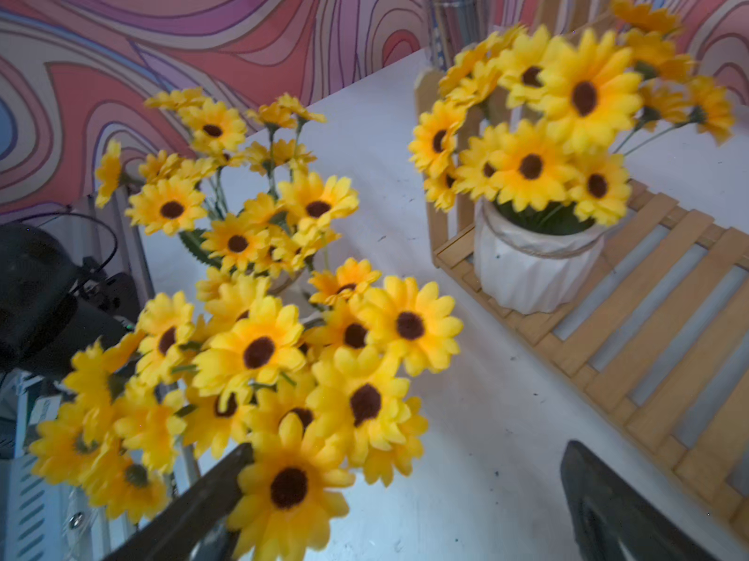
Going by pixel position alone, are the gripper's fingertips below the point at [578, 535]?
no
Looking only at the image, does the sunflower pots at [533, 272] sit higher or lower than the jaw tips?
higher
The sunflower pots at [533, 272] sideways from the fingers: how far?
right: 8.1 cm
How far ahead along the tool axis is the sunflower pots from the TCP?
around 13.1 cm
